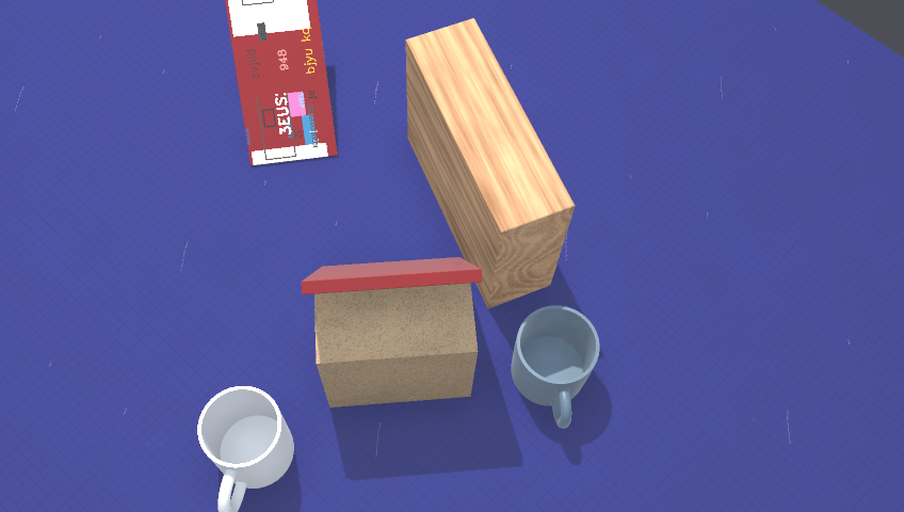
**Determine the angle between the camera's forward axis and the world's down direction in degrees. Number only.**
25

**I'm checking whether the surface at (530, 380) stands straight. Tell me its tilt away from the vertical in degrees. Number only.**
0

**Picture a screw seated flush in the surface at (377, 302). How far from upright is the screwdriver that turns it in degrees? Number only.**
0

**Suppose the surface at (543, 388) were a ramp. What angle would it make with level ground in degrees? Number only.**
89

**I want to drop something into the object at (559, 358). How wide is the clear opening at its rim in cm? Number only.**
6.9

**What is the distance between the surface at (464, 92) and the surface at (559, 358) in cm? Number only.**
27.6

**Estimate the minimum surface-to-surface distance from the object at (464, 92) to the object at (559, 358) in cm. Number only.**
4.3

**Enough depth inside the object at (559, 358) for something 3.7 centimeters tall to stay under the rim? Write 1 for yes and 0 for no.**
1

